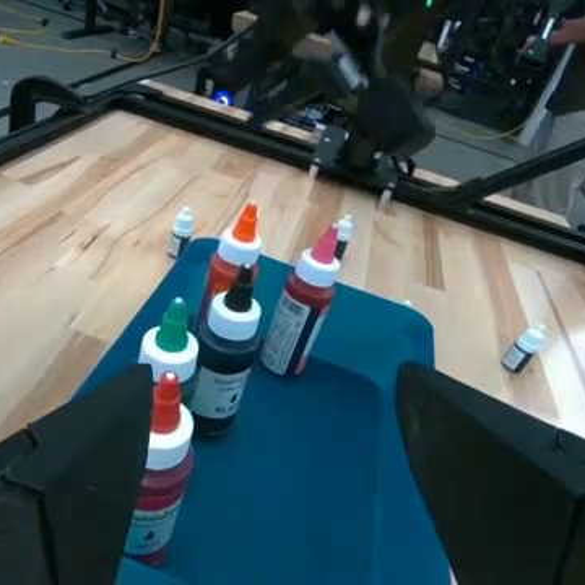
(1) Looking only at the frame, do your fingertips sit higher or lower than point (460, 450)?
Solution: higher
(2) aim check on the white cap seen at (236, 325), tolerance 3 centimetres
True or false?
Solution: false
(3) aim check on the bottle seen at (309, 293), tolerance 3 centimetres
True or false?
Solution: false
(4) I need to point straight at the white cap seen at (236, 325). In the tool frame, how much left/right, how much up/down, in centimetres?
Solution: 0.8 centimetres to the left, 5.4 centimetres down
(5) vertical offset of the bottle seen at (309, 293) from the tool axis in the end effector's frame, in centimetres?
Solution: 6.3 centimetres down
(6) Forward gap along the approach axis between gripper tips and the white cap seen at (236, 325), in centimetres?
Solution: 16.0 centimetres
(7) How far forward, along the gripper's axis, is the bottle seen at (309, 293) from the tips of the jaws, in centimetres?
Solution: 23.7 centimetres
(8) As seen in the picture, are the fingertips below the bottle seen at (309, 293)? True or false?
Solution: true
